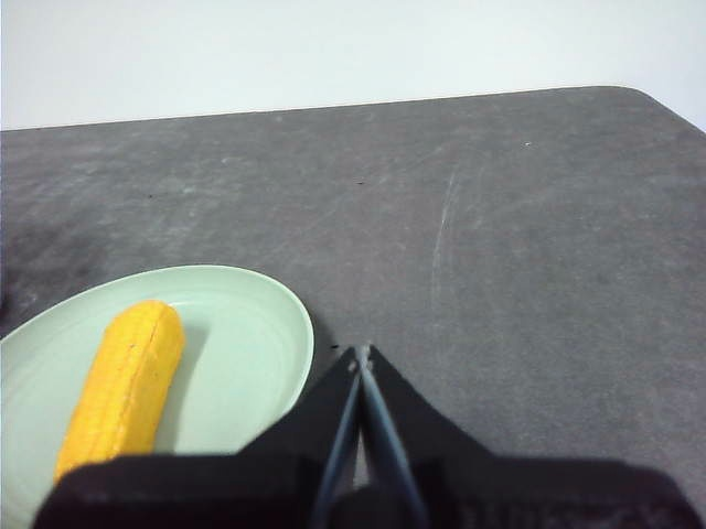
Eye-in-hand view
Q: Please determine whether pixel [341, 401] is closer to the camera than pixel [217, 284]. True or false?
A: true
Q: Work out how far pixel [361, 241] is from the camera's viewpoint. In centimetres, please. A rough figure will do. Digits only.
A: 42
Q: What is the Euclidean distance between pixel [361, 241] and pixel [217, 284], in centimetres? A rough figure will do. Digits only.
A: 13
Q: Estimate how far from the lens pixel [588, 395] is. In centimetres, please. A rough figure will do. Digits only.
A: 27
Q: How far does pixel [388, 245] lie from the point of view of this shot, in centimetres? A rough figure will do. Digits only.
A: 41
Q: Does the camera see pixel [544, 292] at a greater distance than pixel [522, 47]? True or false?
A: false
